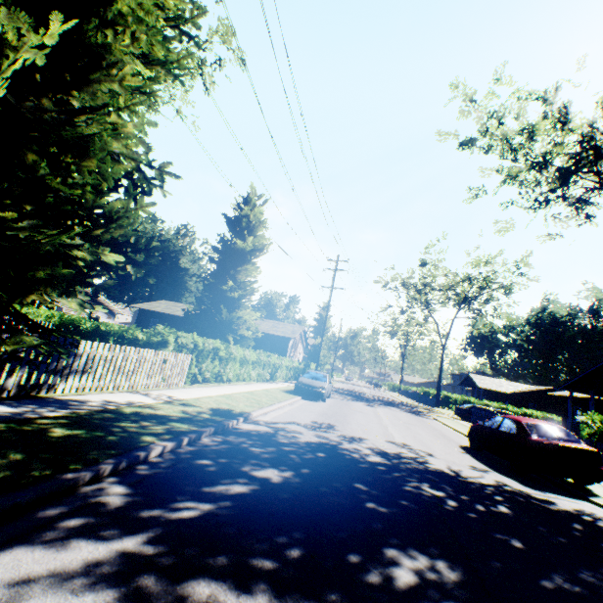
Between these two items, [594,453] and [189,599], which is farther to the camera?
[594,453]

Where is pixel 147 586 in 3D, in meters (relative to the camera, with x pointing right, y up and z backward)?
(-1.14, -2.11, -2.29)

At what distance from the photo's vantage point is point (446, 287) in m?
43.7

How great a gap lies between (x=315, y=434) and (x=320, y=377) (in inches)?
420

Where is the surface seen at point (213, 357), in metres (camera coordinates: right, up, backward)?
(-4.24, -2.72, -15.00)

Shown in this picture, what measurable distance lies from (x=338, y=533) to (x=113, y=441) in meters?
3.48

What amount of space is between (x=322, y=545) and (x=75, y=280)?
590 cm

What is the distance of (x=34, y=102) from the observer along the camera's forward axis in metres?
5.75

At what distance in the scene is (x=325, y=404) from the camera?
676 inches

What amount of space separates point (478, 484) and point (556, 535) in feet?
7.34

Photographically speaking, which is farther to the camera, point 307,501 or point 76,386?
point 76,386

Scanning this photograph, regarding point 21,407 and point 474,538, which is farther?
point 21,407

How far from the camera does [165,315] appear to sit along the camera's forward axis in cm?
3910

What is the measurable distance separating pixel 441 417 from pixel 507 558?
23825 mm

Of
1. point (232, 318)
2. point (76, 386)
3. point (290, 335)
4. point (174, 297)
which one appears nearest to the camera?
point (76, 386)

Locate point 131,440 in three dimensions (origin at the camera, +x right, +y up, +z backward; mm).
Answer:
(-2678, -2199, -4886)

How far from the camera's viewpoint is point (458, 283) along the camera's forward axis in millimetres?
41736

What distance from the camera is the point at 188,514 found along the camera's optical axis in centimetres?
338

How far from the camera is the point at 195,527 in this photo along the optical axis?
10.4ft

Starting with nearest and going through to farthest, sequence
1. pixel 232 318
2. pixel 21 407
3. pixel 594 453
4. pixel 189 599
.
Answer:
pixel 189 599 → pixel 21 407 → pixel 594 453 → pixel 232 318

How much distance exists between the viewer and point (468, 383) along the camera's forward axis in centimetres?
5896

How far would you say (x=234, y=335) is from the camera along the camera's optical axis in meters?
31.7

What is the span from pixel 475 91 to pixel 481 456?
18580 millimetres
